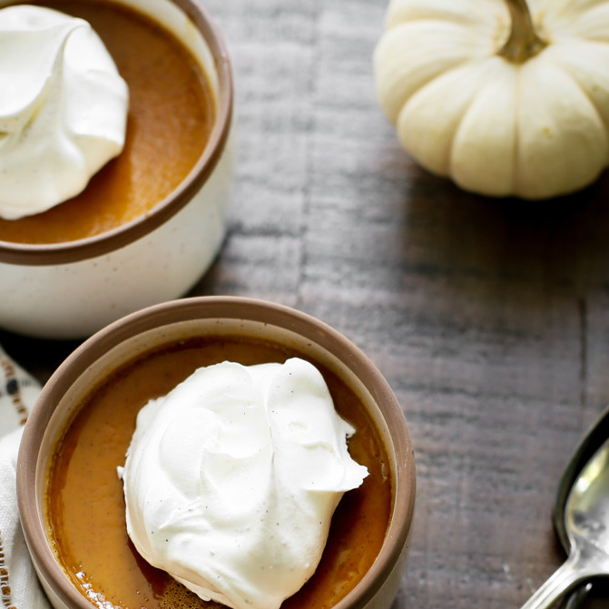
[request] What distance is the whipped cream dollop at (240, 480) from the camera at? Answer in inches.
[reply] 12.9in or so.
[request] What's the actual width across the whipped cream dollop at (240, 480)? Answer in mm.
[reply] That'd be about 58mm.
